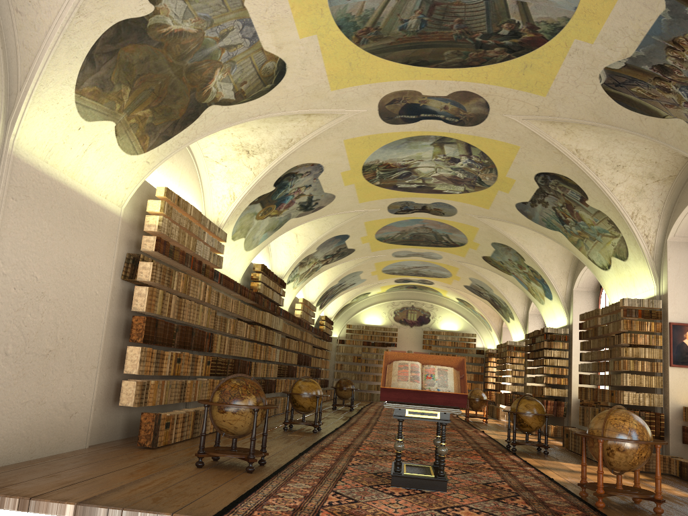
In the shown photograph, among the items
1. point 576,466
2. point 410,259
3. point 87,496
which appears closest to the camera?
point 87,496

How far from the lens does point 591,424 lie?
8.92 meters

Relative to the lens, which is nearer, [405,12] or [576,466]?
[405,12]

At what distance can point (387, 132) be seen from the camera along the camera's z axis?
14440 mm

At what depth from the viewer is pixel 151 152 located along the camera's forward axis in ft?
35.1

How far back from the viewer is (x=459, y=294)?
3663cm

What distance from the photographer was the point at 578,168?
13.8m

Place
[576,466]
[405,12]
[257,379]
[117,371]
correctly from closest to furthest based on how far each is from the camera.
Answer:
[405,12]
[117,371]
[576,466]
[257,379]

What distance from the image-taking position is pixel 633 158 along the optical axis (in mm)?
13018

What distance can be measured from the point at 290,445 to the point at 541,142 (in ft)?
28.6

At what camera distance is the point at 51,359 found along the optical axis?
8.87 m

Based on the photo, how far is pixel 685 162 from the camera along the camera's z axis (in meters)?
12.7

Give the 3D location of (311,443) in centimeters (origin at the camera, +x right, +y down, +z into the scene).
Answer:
(-72, 385, 1318)

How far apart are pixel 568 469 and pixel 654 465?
2101 millimetres

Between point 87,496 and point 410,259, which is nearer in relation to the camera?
point 87,496

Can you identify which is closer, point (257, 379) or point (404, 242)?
point (257, 379)

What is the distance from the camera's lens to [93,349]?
10.0m

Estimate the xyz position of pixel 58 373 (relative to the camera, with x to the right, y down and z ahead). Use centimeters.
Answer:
(-435, 158, 907)

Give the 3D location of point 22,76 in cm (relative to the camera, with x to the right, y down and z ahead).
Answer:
(-412, -247, 764)

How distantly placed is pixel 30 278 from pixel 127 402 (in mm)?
3268

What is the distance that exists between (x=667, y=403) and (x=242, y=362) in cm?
1086

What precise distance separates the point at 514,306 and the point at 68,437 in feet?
77.9

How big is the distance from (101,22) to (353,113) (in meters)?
6.44
